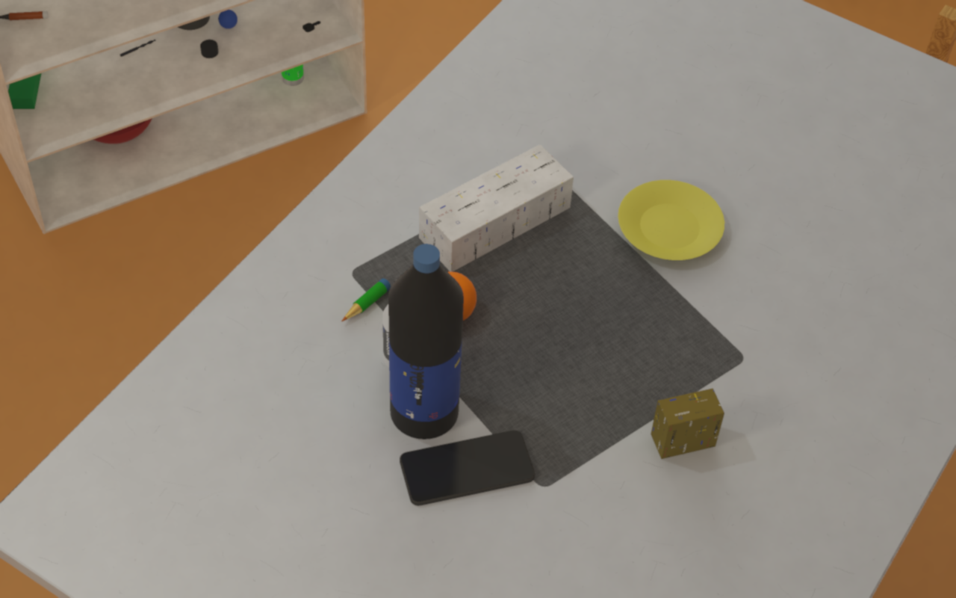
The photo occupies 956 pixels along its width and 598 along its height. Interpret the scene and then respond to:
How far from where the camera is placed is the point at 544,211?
7.293 ft

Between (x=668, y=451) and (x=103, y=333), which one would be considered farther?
(x=103, y=333)

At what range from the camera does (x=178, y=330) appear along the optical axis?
2102mm

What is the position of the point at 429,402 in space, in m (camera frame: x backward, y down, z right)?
(-1.946, 0.126, -0.060)

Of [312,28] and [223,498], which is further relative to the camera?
[312,28]

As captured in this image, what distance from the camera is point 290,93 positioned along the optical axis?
3.482 meters

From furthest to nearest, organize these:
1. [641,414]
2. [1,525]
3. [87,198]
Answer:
[87,198]
[641,414]
[1,525]

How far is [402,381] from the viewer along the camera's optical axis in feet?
6.317

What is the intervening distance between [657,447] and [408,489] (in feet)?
1.050

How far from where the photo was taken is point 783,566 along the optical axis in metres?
1.914

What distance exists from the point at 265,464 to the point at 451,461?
231 millimetres

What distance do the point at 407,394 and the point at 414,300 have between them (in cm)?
16.9

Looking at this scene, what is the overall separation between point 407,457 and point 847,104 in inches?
36.19

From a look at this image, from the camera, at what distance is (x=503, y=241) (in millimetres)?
2207

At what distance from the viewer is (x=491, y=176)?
220.4 cm

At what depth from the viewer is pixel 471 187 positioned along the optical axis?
2189 millimetres

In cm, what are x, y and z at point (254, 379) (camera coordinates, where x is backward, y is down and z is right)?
(-205.7, 10.4, -28.9)
